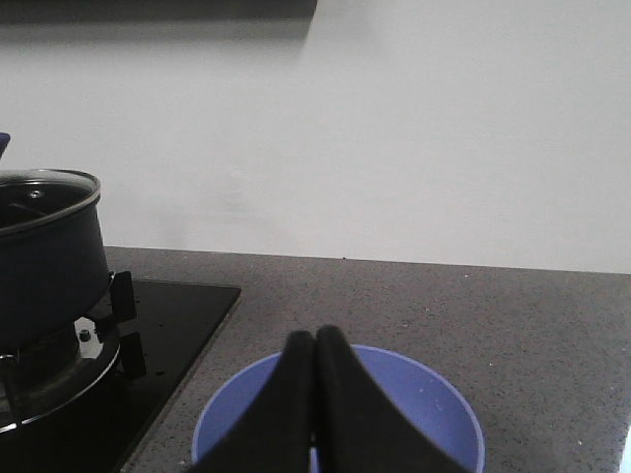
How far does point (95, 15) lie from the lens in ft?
1.92

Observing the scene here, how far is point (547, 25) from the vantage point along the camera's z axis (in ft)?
1.66

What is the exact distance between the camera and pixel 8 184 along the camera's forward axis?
1.385ft

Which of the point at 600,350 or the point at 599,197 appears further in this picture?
the point at 599,197

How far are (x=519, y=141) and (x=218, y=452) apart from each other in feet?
1.82

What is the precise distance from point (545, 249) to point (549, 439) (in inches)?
11.45

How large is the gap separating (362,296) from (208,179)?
9.71 inches

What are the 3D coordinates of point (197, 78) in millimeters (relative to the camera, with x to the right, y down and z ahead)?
(-138, -185, 593)

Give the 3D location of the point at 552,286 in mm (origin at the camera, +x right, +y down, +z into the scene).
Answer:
(263, 55, 565)

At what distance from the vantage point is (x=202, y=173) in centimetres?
63.9

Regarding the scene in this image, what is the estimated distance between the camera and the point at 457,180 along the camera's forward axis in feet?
1.91

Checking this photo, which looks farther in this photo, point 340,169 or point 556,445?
point 340,169

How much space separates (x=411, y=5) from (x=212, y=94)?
24.3 cm

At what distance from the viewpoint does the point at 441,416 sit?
11.88 inches

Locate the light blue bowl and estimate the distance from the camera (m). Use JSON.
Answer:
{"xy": [437, 404], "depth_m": 0.305}

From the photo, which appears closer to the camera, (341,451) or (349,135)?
(341,451)

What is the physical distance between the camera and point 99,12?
0.58 m

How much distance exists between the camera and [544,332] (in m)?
0.48
